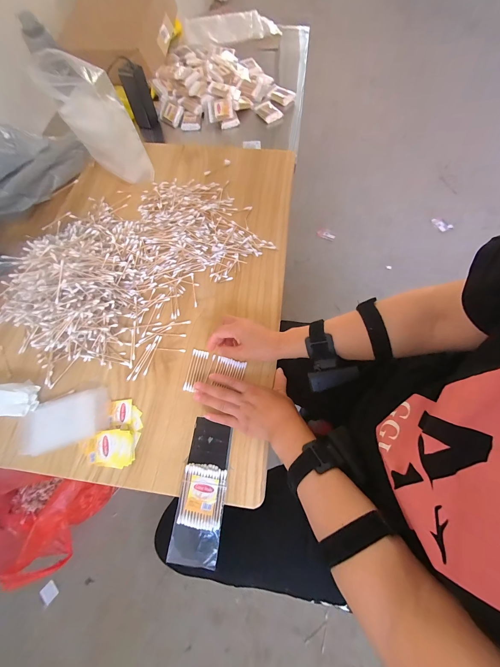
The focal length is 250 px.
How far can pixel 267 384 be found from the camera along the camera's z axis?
1.367 feet

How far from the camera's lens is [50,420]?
0.396 meters

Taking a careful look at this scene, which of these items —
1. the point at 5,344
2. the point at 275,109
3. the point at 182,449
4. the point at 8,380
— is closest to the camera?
the point at 182,449

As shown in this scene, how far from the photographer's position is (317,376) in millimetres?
360

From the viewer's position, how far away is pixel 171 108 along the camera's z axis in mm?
785

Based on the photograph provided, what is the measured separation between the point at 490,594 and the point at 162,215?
2.238 ft

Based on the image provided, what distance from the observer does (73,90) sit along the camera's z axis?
1.478ft

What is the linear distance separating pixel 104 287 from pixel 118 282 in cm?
2.8

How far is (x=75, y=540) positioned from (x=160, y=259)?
35.24 inches

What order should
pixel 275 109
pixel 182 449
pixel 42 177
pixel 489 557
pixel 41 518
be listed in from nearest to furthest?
pixel 489 557, pixel 182 449, pixel 42 177, pixel 41 518, pixel 275 109

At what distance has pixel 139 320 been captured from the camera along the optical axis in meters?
0.475

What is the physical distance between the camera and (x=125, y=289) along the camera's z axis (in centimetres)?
48.5

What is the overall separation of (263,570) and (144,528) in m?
0.705

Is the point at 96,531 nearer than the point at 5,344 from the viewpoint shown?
No

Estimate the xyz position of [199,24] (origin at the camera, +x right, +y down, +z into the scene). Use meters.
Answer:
(-0.205, -1.260, 1.033)

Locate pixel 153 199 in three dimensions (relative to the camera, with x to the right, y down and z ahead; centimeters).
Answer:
(-22.3, -31.0, 58.5)

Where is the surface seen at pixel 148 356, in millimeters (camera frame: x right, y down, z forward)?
(-179, 41, 447)

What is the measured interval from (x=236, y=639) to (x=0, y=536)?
2.401ft

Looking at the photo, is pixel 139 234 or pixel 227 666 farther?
pixel 227 666

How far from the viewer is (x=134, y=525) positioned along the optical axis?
855mm

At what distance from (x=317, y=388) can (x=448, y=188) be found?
5.985 ft

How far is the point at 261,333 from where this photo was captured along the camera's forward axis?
14.99 inches
